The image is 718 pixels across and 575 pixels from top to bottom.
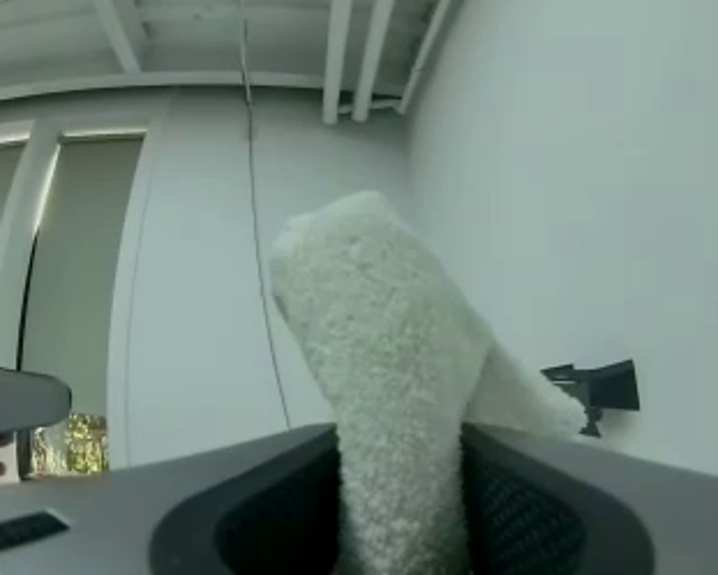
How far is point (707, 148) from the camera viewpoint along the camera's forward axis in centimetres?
35.6

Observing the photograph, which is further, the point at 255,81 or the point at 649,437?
the point at 255,81

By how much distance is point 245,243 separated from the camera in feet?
5.77

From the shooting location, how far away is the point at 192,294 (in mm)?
1675

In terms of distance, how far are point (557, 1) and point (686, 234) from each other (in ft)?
2.24

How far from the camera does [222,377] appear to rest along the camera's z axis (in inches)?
63.14

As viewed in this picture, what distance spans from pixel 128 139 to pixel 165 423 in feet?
5.52

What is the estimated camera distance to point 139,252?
168.4cm

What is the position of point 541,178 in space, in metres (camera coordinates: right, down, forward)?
(0.477, -0.280, 0.801)

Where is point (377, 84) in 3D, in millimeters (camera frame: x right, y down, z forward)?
(88, -1207, 1850)

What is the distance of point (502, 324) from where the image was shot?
1032mm

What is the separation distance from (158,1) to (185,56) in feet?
1.21

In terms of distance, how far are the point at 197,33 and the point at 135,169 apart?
881mm

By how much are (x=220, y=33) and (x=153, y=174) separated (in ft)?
2.93

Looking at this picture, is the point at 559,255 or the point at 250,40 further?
the point at 250,40

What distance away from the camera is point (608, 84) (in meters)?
0.53

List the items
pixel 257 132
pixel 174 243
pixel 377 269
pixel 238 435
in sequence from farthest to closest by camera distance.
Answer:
pixel 257 132, pixel 174 243, pixel 238 435, pixel 377 269

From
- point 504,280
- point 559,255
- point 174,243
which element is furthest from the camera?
point 174,243

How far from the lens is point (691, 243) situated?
1.360ft

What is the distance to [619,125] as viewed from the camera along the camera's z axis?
526 millimetres

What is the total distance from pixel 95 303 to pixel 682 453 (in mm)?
2361

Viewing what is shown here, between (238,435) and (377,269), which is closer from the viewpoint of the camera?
(377,269)

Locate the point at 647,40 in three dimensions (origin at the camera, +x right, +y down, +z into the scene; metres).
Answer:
(0.531, -0.452, 0.412)
